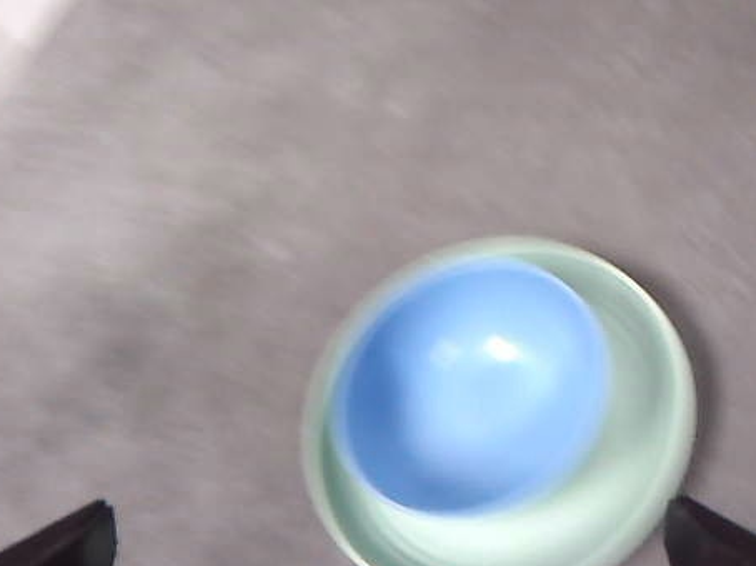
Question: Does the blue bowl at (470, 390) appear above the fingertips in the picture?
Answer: Yes.

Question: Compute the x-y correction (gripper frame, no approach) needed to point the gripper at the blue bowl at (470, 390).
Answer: Right by 4.5 centimeters and down by 10.5 centimeters.

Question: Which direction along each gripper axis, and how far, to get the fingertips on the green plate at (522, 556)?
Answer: Right by 6.4 centimeters, down by 15.9 centimeters and forward by 20.1 centimeters.

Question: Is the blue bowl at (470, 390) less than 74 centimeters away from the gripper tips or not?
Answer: Yes.

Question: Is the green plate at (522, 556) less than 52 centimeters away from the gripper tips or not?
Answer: Yes.

